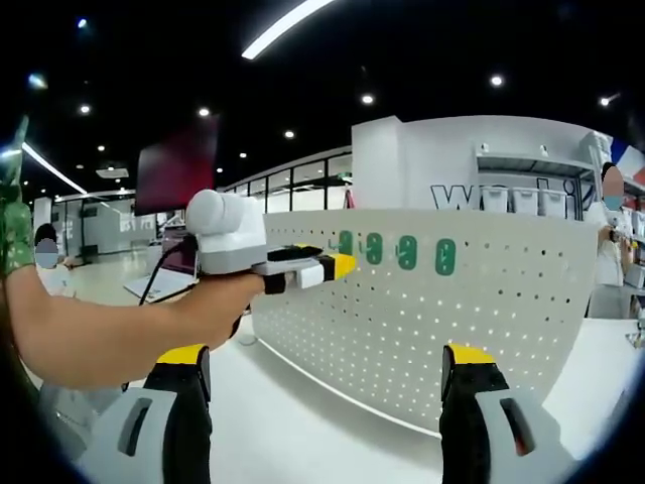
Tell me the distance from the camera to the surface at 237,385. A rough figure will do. 38 centimeters
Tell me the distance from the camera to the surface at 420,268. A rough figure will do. 25 centimeters
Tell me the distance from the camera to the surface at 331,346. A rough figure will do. 38 centimeters
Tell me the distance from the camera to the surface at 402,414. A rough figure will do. 28 centimeters
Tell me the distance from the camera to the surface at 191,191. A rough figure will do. 64 centimeters
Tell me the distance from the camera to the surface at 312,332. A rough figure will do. 41 centimeters
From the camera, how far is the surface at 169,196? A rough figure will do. 67 centimeters
